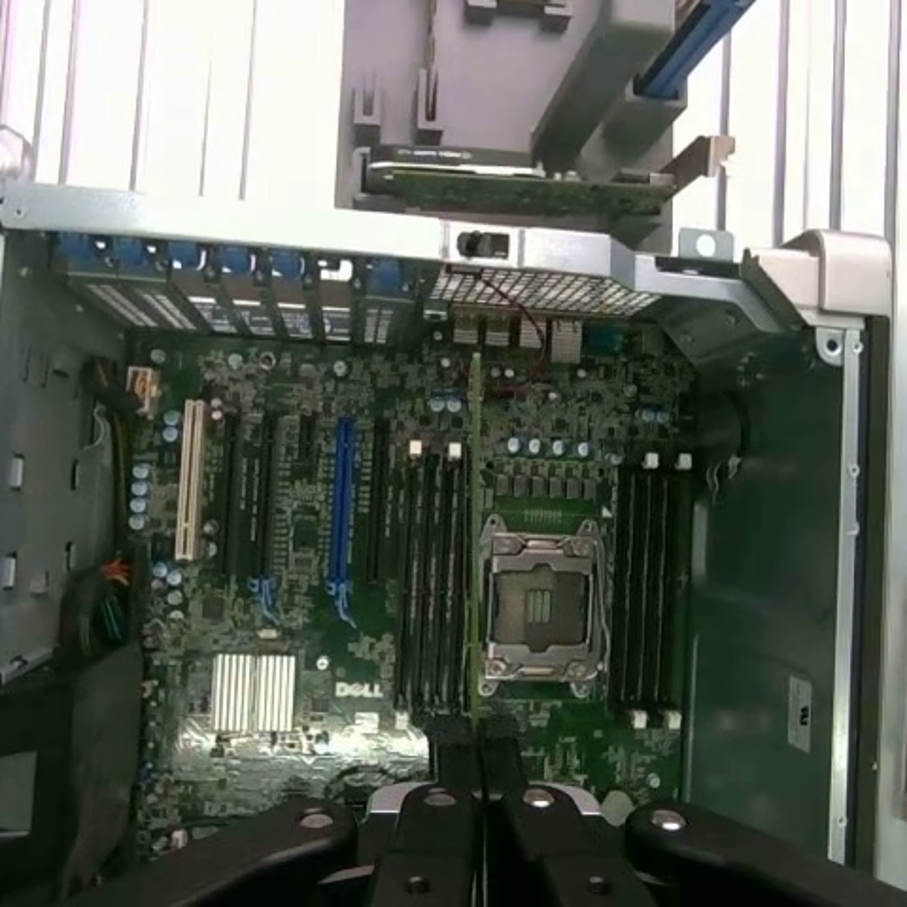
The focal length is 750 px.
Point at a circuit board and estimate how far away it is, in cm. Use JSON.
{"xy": [318, 622], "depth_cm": 41.0}
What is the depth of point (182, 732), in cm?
39.9
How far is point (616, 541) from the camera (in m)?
0.432
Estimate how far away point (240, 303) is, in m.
0.342
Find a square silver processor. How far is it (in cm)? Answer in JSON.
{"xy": [545, 581], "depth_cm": 42.4}
